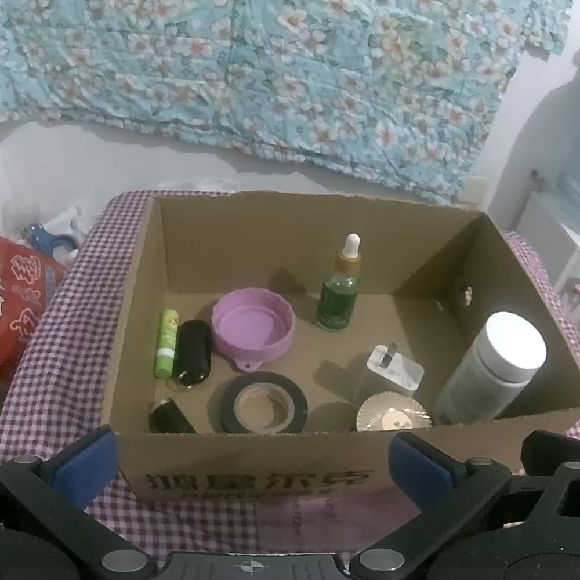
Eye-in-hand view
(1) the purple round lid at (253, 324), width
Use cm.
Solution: 7.7 cm
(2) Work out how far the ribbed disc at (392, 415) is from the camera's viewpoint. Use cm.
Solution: 28.8 cm
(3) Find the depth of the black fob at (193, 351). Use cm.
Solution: 35.7 cm
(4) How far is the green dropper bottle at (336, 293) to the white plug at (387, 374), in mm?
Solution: 87 mm
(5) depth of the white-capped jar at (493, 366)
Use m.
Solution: 0.256 m
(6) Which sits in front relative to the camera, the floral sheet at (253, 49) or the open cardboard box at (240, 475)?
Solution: the open cardboard box
